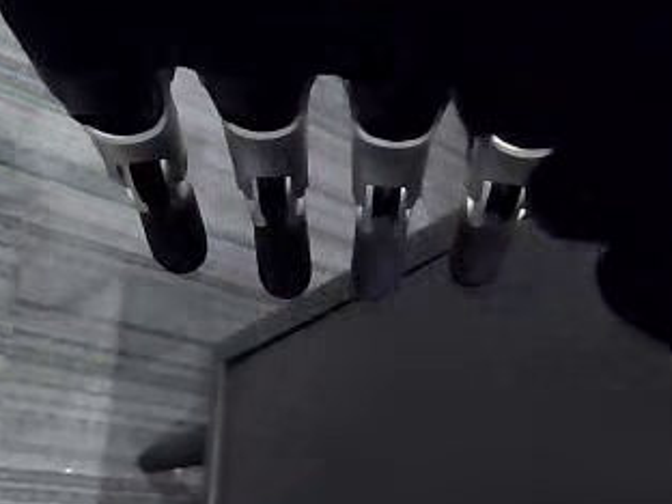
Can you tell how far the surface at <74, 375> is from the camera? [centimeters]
59.4 centimeters.
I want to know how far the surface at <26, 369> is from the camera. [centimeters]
57.9 centimeters.
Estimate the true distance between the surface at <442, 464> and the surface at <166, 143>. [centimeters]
17.4 centimeters.
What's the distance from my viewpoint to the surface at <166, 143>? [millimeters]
129 millimeters.
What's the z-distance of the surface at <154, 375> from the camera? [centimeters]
62.6 centimeters.
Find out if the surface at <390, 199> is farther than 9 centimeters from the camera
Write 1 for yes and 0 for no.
1
